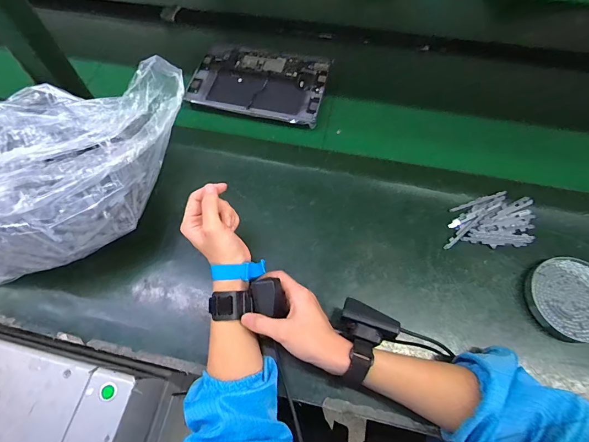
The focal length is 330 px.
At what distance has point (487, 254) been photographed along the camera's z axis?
51.0 centimetres

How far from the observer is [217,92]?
2.038 ft

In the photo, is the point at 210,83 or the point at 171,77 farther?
the point at 210,83

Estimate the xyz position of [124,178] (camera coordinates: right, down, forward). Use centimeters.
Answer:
(-22.7, -5.6, 43.7)

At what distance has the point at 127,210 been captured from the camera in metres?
0.449

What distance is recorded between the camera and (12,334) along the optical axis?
0.477 metres

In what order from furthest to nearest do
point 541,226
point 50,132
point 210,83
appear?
point 210,83
point 541,226
point 50,132

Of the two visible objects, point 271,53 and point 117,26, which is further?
point 117,26

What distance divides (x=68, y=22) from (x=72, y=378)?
0.811m

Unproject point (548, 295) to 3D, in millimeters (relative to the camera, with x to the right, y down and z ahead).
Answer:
(356, 104, 480)

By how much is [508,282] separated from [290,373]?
339mm

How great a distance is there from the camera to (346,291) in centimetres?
48.9

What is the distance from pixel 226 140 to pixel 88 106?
21.5 cm

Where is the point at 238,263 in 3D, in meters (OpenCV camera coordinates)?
(-0.072, 0.055, 0.426)

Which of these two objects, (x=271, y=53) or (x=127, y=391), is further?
(x=271, y=53)

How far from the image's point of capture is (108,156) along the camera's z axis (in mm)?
440

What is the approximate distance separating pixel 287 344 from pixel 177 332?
18.0 centimetres

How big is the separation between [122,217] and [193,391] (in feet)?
0.791

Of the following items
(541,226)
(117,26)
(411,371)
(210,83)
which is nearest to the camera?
(411,371)

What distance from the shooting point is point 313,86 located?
623 mm

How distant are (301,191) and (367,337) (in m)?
0.255

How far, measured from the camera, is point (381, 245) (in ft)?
1.682

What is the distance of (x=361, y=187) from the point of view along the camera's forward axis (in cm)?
55.0
